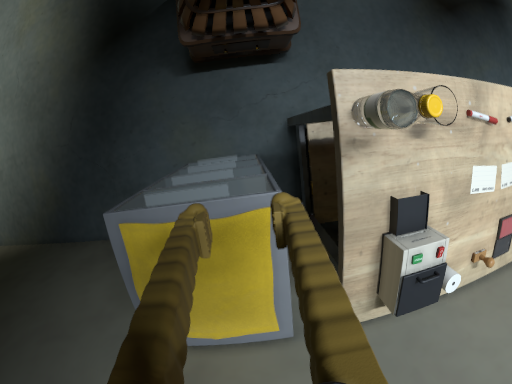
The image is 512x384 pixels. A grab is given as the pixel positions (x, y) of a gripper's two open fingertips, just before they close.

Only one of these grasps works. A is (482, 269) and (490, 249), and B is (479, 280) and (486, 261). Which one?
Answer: A

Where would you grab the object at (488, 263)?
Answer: [[484, 268], [488, 251]]

